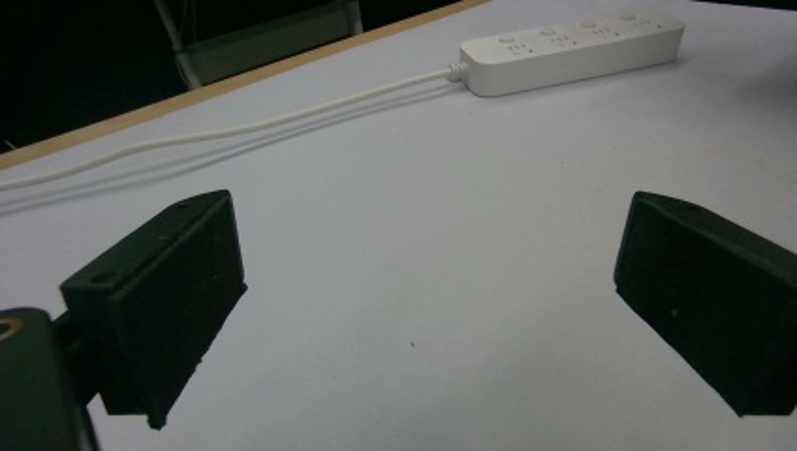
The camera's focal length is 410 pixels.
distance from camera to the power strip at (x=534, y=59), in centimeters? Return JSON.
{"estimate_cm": 35.6}
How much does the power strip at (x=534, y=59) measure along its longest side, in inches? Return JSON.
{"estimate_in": 7.9}
